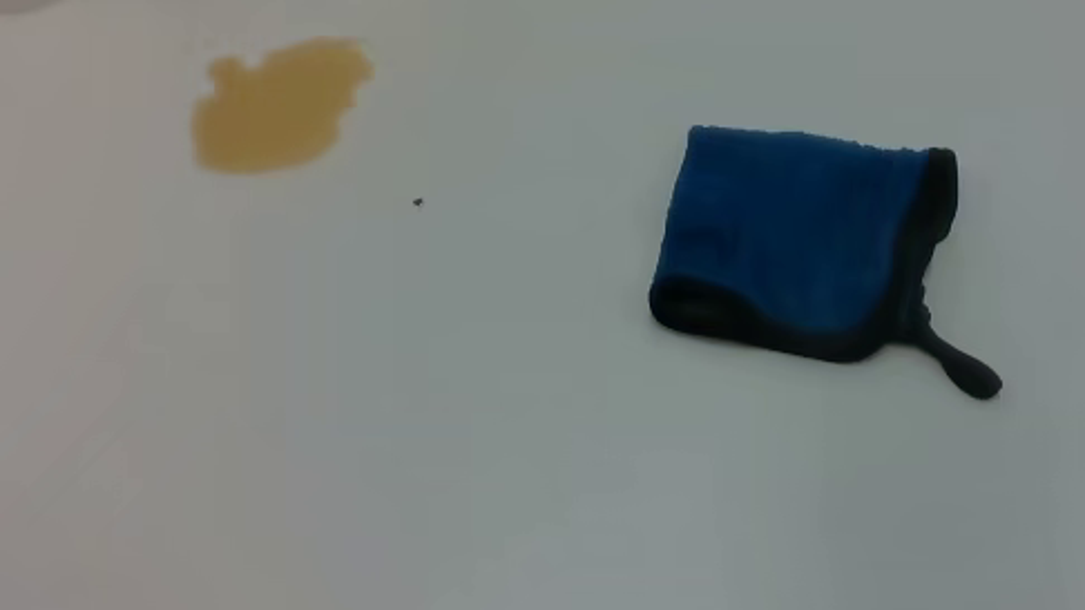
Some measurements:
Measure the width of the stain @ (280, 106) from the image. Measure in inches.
3.0 inches

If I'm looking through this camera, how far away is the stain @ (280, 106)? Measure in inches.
24.2 inches

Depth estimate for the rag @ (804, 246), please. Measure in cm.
55.7 centimetres

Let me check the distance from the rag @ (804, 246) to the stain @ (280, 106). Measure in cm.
24.8 centimetres

